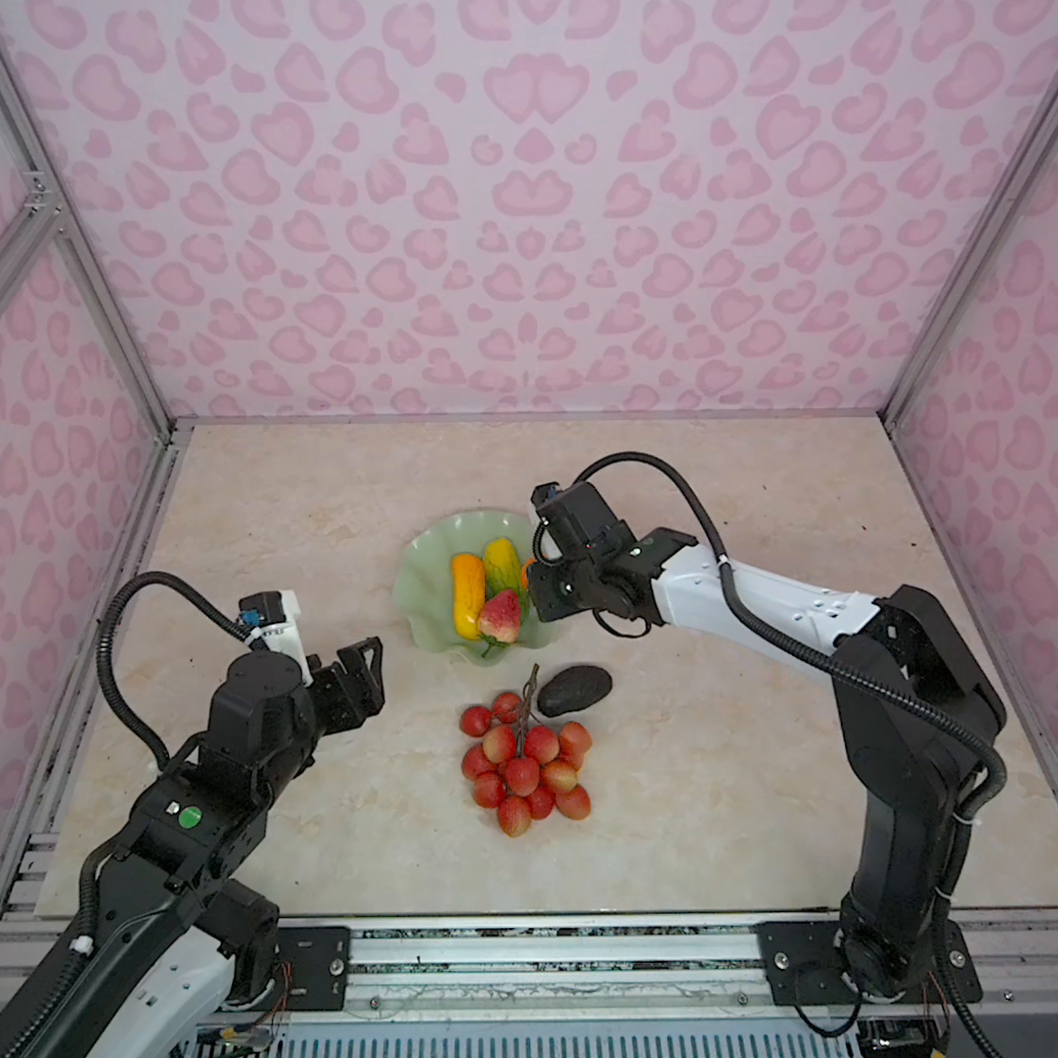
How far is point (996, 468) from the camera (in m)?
1.04
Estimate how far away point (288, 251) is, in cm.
104.2
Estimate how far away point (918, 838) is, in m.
0.55
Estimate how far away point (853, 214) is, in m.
1.00
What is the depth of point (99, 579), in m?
1.10
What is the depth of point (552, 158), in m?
0.95
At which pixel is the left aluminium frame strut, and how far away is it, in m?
(34, 217), 0.909 m
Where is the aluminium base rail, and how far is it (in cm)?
(441, 975), 75.8 cm
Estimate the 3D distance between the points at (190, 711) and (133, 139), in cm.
71.2
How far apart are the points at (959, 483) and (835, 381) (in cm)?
23.6
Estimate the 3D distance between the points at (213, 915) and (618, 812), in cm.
42.5
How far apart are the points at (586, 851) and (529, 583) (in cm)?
29.3
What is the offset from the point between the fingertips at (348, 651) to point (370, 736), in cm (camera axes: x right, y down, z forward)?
0.6, 12.4, 11.0
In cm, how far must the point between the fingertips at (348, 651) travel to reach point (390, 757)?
17.4
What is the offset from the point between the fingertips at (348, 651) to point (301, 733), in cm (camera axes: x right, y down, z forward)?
-0.4, 2.5, -18.4
